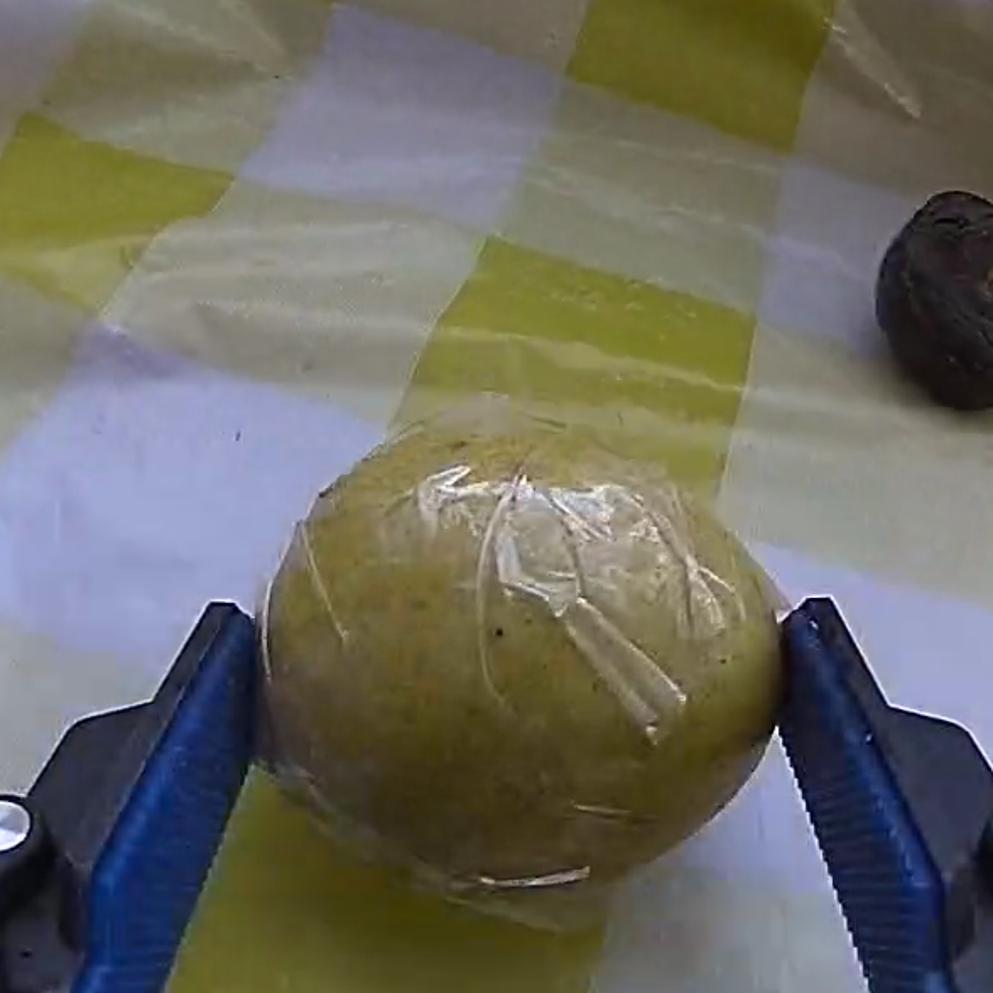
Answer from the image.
the green fruit at (526, 659) aperture needed ... 5.4 centimetres.
